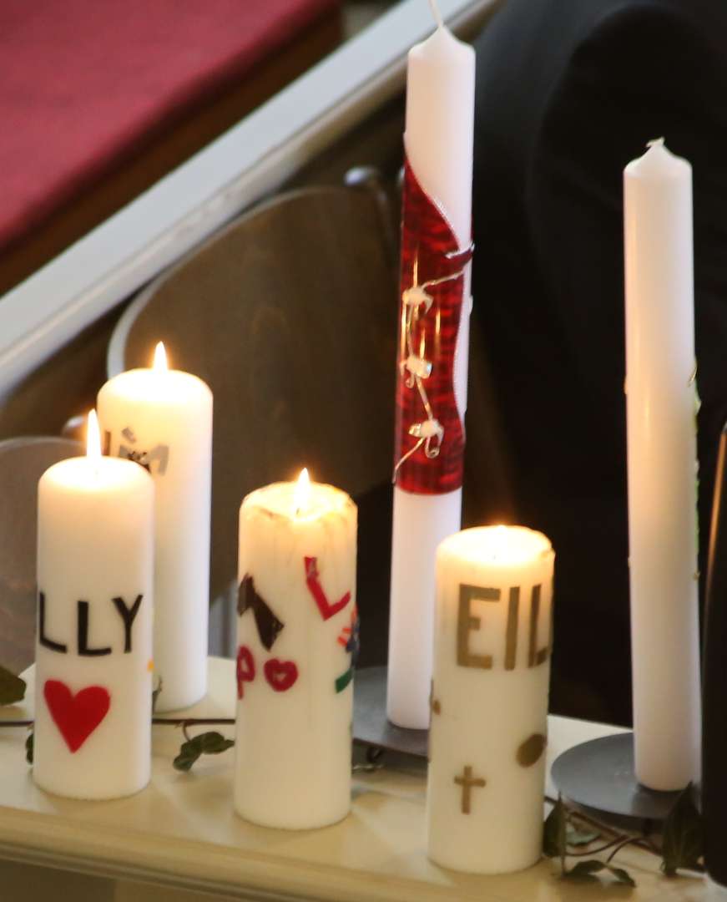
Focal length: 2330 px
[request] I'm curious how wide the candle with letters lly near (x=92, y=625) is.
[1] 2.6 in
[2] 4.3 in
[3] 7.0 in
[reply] [1]
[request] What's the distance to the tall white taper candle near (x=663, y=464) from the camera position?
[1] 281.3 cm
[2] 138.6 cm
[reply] [2]
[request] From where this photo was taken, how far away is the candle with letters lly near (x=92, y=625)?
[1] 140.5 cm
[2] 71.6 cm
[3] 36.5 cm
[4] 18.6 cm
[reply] [1]
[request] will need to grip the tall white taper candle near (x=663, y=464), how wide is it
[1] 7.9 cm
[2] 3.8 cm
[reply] [2]
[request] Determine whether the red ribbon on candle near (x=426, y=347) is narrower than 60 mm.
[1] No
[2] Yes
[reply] [2]
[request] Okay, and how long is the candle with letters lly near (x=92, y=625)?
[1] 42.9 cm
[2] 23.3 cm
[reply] [2]
